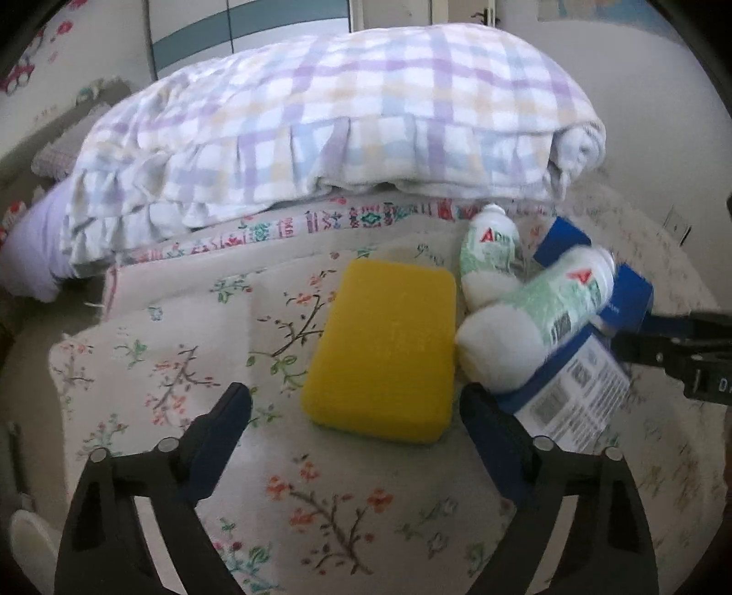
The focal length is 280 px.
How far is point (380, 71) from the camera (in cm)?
15.9
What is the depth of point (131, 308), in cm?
16.2
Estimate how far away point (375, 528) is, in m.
0.090
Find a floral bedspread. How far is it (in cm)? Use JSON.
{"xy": [311, 509], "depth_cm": 9.6}
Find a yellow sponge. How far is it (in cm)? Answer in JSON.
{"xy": [382, 368], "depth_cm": 10.6}
